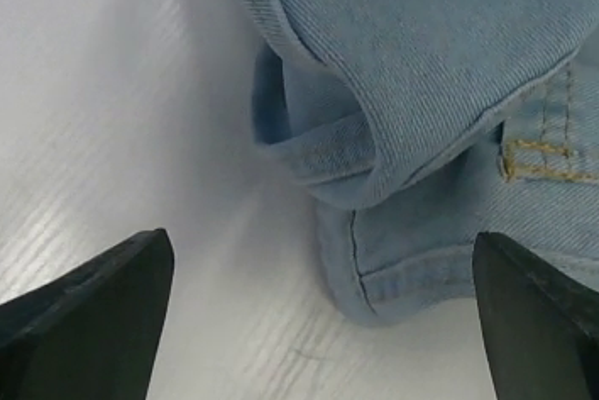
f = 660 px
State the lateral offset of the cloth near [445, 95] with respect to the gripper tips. right: 3.0 centimetres
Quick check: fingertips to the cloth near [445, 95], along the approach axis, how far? about 2.7 centimetres
